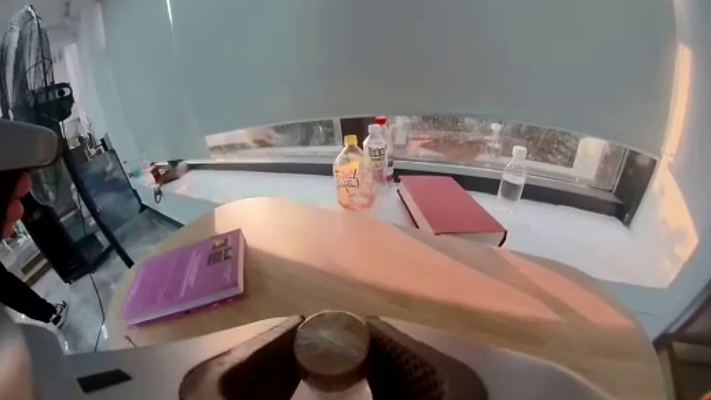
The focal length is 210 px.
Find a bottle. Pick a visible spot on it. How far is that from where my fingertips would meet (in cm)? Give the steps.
Where the fingertips would meet: pixel (323, 313), depth ≈ 10.7 cm
Bottle: pixel (352, 173), depth ≈ 49.7 cm
Ahead = object depth - fingertip depth = 49.7 - 10.7 = 39.0 cm
Right of the fingertips ≈ 4.7 cm
Down from the fingertips ≈ -15.4 cm
Distance = √(ahead² + right² + down²) = √(39.0² + 4.7² + (-15.4)²) = 42.2 cm
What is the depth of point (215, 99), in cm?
75.8
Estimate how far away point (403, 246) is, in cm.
34.8
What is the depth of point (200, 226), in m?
0.510
